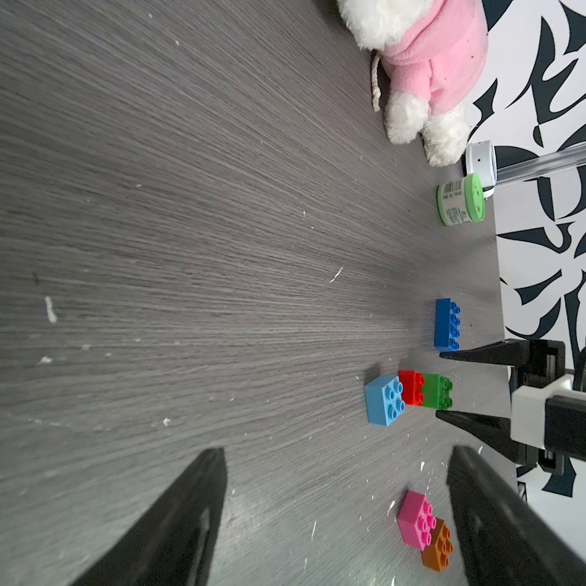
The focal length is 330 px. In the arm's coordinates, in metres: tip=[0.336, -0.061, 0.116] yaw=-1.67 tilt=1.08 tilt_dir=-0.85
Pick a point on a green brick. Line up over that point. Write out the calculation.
Green brick: pixel (438, 387)
Where the gripper would land: (163, 429)
Error right in the image ≈ 0.239 m
Error up in the image ≈ 0.009 m
Image right, in the arm's axes = (cos(yaw), sin(yaw)) = (cos(-1.67), sin(-1.67)) = (-0.099, -0.995)
Image up, in the arm's axes = (-sin(yaw), cos(yaw)) = (0.995, -0.099)
Move = error right × image right + error up × image up = 0.239 × (-0.099, -0.995) + 0.009 × (0.995, -0.099) = (-0.015, -0.239) m
Goal = tip + move = (0.336, -0.061) + (-0.015, -0.239) = (0.321, -0.300) m
Length of the move = √((-0.015)² + (-0.239)²) = 0.239 m
Lined up before moving (within 0.02 m)? 0.239 ≥ 0.02, so no
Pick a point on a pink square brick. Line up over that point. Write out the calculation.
Pink square brick: pixel (415, 519)
Where the gripper would land: (163, 429)
Error right in the image ≈ 0.238 m
Error up in the image ≈ -0.104 m
Image right, in the arm's axes = (cos(yaw), sin(yaw)) = (cos(-1.67), sin(-1.67)) = (-0.099, -0.995)
Image up, in the arm's axes = (-sin(yaw), cos(yaw)) = (0.995, -0.099)
Move = error right × image right + error up × image up = 0.238 × (-0.099, -0.995) + (-0.104) × (0.995, -0.099) = (-0.127, -0.227) m
Goal = tip + move = (0.336, -0.061) + (-0.127, -0.227) = (0.209, -0.288) m
Length of the move = √((-0.127)² + (-0.227)²) = 0.260 m
Lined up before moving (within 0.02 m)? 0.260 ≥ 0.02, so no
